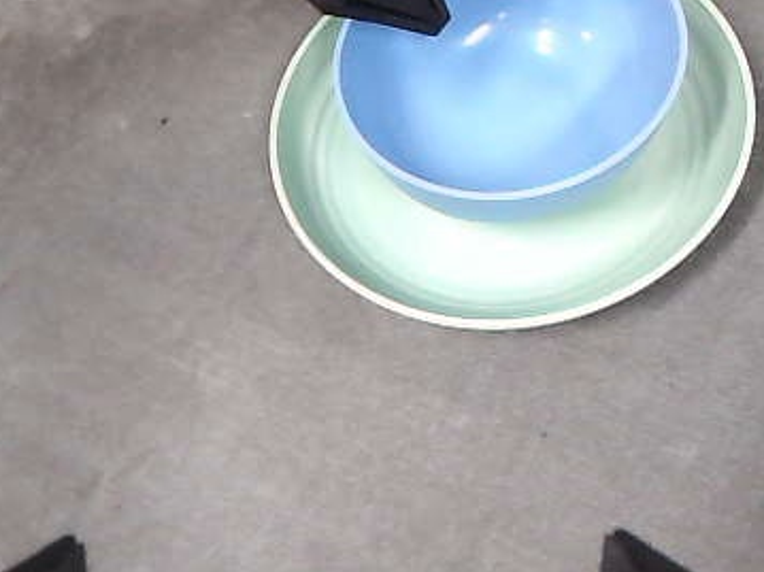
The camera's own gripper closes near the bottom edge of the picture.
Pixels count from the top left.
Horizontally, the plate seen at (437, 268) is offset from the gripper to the right.
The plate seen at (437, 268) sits 15.9 inches from the camera.
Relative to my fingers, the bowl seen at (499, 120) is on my right.
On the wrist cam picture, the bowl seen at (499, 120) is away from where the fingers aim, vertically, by 0.3 inches up.
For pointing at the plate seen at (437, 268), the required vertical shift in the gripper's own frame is down.
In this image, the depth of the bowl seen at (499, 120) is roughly 16.8 inches.
